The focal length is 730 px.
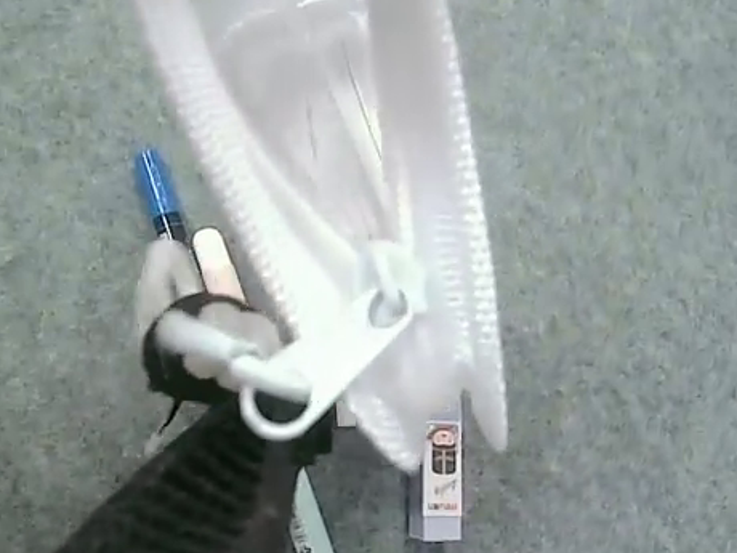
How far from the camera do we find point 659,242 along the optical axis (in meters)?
0.34

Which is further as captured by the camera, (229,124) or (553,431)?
(553,431)

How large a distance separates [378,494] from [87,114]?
0.18m

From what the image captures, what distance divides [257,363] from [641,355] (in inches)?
10.11

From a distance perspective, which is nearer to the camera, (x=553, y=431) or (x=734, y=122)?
(x=553, y=431)

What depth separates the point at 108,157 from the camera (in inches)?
10.53

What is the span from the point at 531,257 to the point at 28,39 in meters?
0.21

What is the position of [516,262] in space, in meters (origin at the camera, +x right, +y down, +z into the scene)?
(0.064, -0.006, 0.313)

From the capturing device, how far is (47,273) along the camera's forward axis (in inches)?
9.89

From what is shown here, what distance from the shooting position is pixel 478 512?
0.28 metres

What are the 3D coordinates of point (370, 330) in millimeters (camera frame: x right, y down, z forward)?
(0, 9, 116)

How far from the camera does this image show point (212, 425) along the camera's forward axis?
110 millimetres

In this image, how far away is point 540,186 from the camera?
327 mm

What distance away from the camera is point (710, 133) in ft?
1.21

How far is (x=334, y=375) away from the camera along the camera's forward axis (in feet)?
0.36

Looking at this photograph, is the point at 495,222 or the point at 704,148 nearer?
the point at 495,222

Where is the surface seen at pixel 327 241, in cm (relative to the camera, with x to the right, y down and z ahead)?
(-0.7, -0.6, 11.8)

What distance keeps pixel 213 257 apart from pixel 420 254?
0.15m

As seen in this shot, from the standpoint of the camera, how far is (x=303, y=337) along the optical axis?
0.11 metres

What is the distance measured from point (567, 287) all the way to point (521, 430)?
0.07 m

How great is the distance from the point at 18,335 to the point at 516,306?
19.0cm

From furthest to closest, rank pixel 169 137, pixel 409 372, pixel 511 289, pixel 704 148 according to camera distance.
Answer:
pixel 704 148 > pixel 511 289 > pixel 169 137 > pixel 409 372

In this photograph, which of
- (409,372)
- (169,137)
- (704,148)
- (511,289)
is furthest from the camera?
(704,148)
